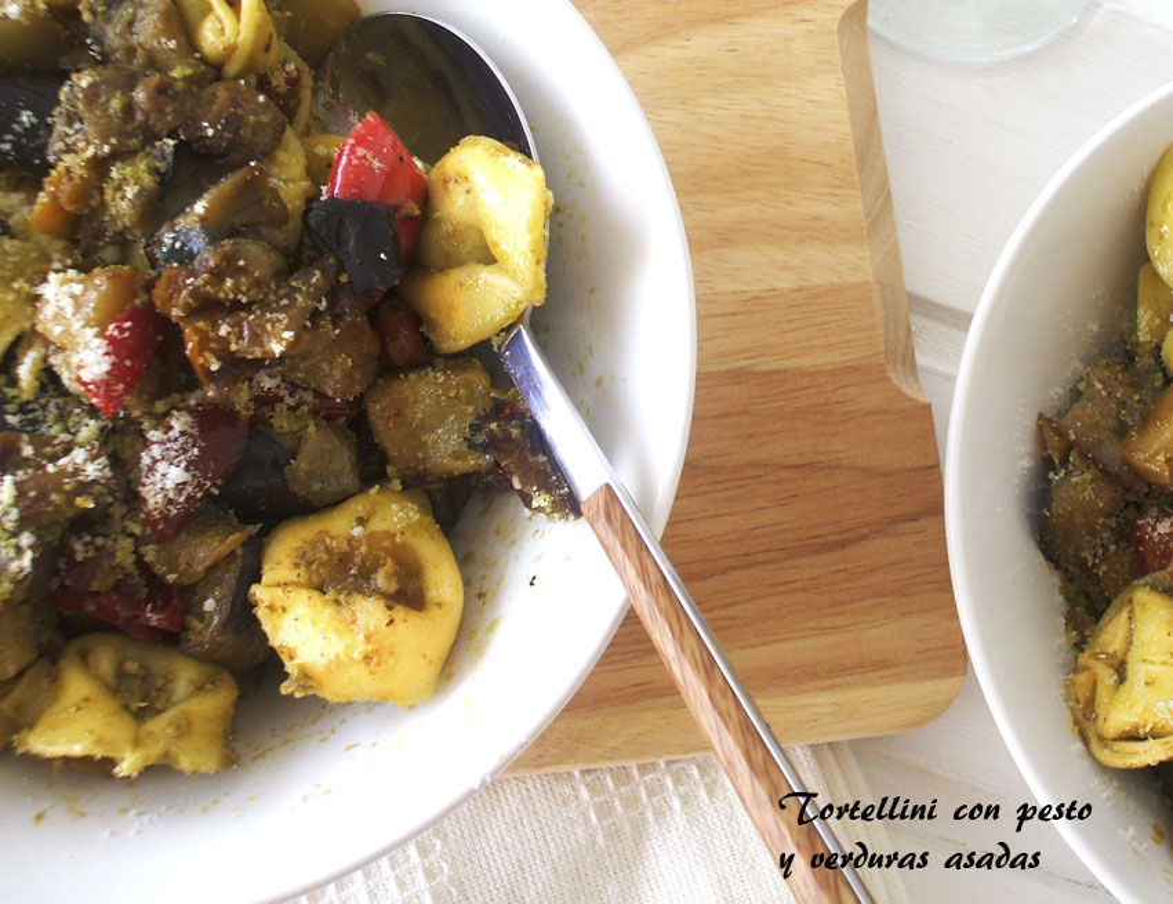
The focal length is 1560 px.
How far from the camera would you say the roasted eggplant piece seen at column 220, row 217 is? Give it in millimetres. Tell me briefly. About 278 millimetres from the camera.
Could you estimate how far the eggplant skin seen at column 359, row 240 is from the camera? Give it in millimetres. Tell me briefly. Somewhere near 279 millimetres.
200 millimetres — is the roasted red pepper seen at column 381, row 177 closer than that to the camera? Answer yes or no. no
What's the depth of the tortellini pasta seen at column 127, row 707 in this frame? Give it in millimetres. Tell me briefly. 286 millimetres.
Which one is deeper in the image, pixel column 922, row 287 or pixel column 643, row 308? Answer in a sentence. Pixel column 922, row 287 lies farther out.
